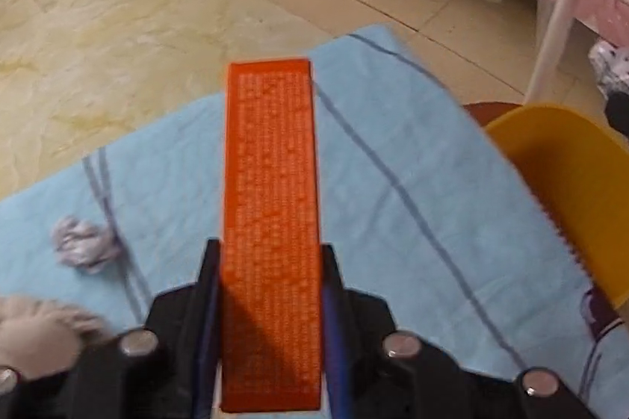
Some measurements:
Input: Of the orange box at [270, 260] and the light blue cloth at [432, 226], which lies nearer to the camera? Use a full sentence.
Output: Looking at the orange box at [270, 260] and the light blue cloth at [432, 226], the camera sits closer to the orange box.
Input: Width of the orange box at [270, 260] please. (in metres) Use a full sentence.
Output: Side to side, the width of the orange box at [270, 260] is about 0.023 metres.
